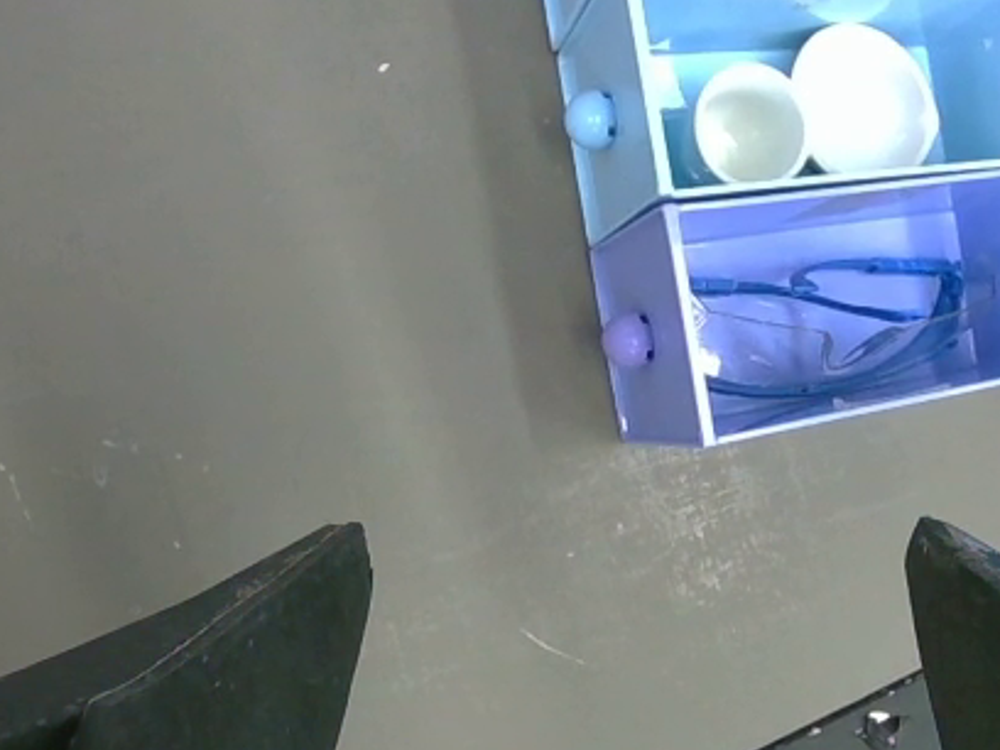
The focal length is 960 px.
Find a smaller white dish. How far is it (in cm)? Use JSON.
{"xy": [748, 123], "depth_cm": 34.4}
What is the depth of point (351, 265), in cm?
32.9
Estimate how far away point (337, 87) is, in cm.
33.0
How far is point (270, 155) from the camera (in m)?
0.322
